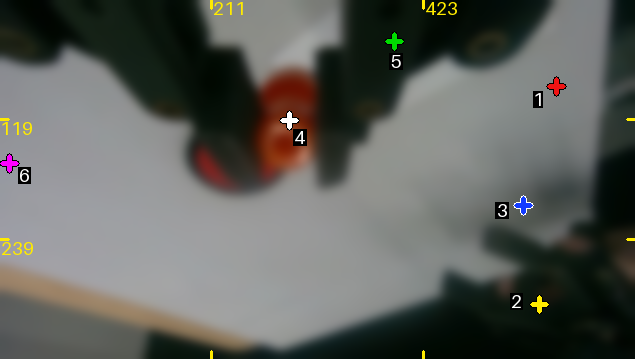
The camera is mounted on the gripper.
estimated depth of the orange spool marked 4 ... 0.088 meters
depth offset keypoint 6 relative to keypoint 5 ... 0.167 meters
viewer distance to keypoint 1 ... 0.227 meters
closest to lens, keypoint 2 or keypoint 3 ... Keypoint 2
